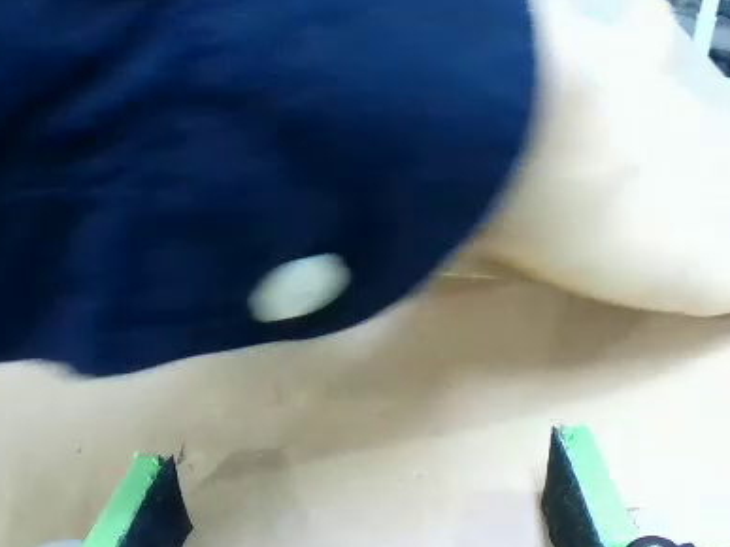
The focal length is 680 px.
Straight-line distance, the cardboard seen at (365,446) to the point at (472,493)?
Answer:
2.9 cm
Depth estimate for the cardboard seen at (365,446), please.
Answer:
16.3 cm
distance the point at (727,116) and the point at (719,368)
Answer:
37.2 cm
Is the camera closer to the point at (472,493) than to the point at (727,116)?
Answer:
yes
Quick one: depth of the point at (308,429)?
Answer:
16.7 cm
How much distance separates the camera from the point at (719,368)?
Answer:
17.5 cm
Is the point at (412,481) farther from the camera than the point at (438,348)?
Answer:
no
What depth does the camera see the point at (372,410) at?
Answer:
17.1 cm
